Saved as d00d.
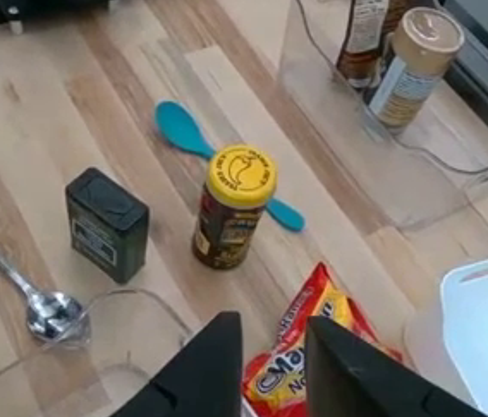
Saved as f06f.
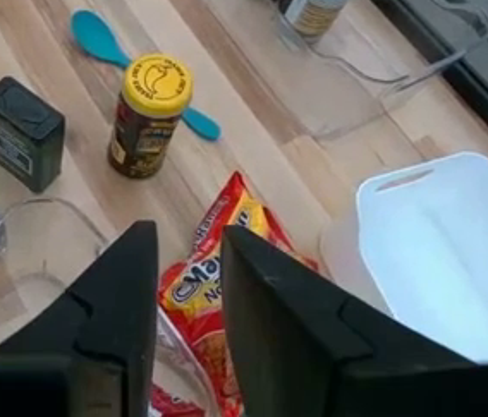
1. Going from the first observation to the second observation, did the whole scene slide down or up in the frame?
up
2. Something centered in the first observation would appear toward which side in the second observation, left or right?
left
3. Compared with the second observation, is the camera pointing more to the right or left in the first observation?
left
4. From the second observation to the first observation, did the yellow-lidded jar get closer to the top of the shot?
no
